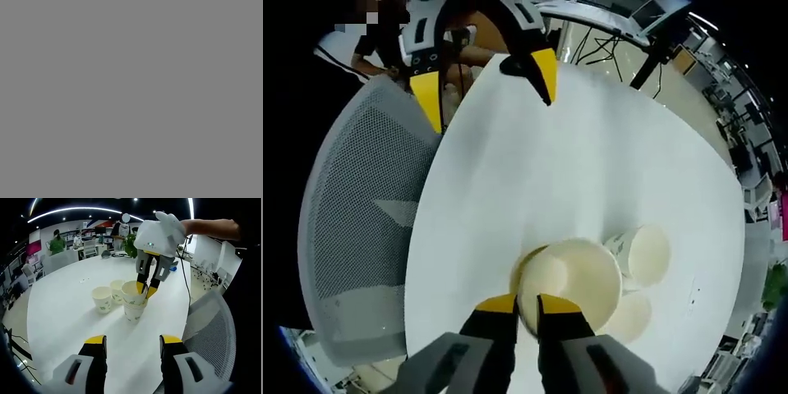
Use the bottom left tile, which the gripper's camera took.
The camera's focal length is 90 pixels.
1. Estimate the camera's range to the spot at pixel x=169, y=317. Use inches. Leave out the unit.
12.7
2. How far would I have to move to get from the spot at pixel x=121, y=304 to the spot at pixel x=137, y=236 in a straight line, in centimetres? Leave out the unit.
28.7
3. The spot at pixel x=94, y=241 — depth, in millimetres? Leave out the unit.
2375
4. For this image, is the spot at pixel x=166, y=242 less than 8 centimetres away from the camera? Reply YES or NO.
NO
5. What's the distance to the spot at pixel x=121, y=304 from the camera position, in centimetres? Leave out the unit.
36.1
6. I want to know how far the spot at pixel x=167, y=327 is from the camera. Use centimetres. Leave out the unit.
28.7
